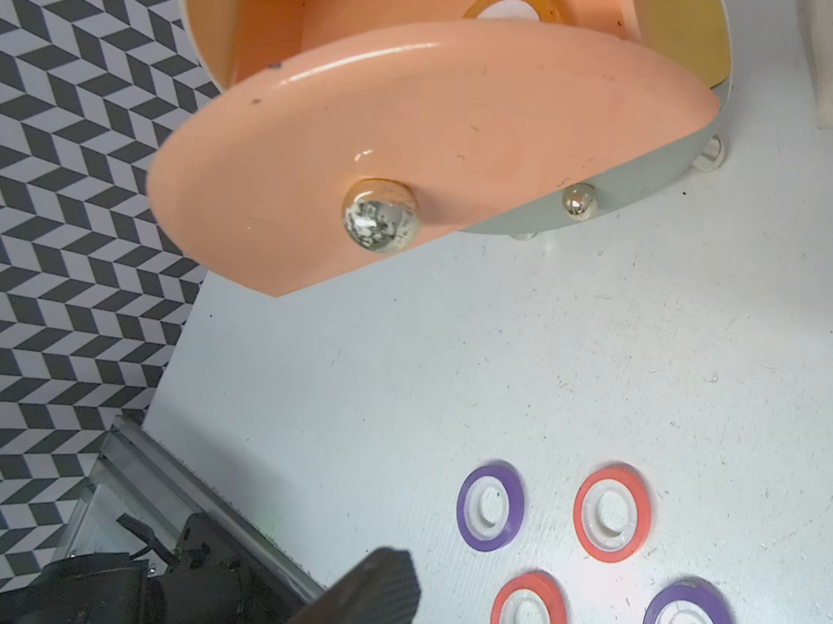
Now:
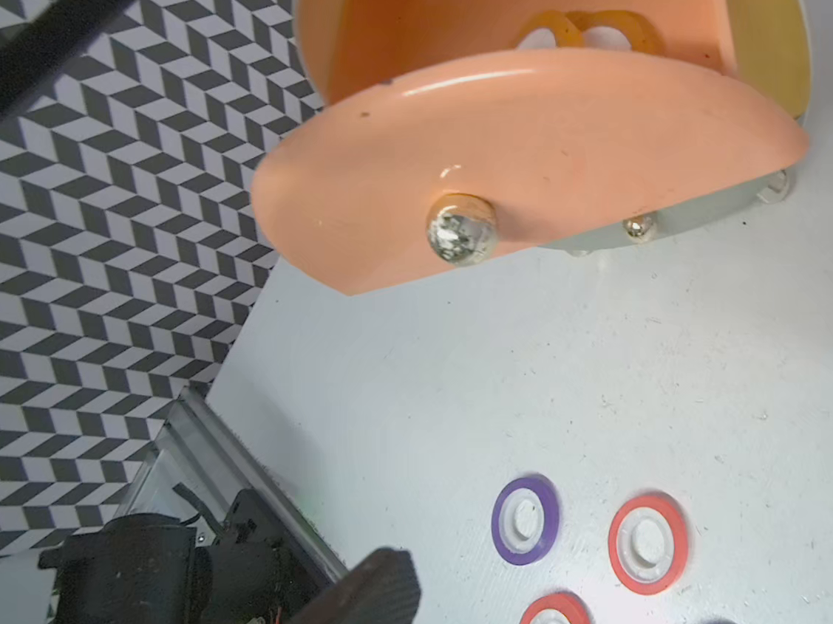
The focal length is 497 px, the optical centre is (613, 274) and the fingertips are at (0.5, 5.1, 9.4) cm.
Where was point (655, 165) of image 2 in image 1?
[570, 136]
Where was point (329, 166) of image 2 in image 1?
[224, 159]
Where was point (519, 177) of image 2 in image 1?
[434, 157]
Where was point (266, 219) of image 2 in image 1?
[170, 223]
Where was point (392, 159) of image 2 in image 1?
[294, 147]
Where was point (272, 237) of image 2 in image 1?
[181, 242]
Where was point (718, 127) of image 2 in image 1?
[624, 93]
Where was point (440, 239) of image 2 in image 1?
[357, 227]
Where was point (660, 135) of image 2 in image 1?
[570, 105]
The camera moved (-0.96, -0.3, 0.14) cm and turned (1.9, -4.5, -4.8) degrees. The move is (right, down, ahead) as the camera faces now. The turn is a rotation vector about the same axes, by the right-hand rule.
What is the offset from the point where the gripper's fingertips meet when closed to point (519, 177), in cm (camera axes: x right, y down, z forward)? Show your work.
Match in image 1: (434, 157)
Lens distortion: small
Corrected for the turn = (434, 157) rotated by (-1.9, 4.5, 4.8) degrees = (487, 164)
Shift in x = 487 - 519 = -32 px
Pixels from centre = 487 - 613 = -126 px
Depth = (focal length * move right - pixels from centre * move ahead) / shift = (497 * (-0.96) - (-126) * 0.14) / (-32) = (-477.12 - (-17.64)) / (-32) = -459.48 / (-32) = 14.4 cm
Right of the camera ~ -2.7 cm
Down from the camera ~ -2.6 cm
From the fingertips = (right, down, depth) - fingertips = (-2.7, -2.6, 14.4) - (0.5, 5.1, 9.4) = (-3.2, -7.7, 5.0) cm
If I closed now, would that point be between the fingertips? no
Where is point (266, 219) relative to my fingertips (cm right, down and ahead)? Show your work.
Match in image 1: (170, 223)
Lens distortion: small
Corrected for the turn = (170, 223) rotated by (-1.9, 4.5, 4.8) degrees = (242, 209)
Shift in x = 242 - 266 = -24 px
Pixels from centre = 242 - 613 = -371 px
Depth = (focal length * move right - pixels from centre * move ahead) / shift = (497 * (-0.96) - (-371) * 0.14) / (-24) = (-477.12 - (-51.94)) / (-24) = -425.18 / (-24) = 17.7 cm
Right of the camera ~ -12.5 cm
Down from the camera ~ -1.8 cm
From the fingertips = (right, down, depth) - fingertips = (-12.5, -1.8, 17.7) - (0.5, 5.1, 9.4) = (-13.0, -6.9, 8.3) cm
If I closed now, would that point be between the fingertips? no
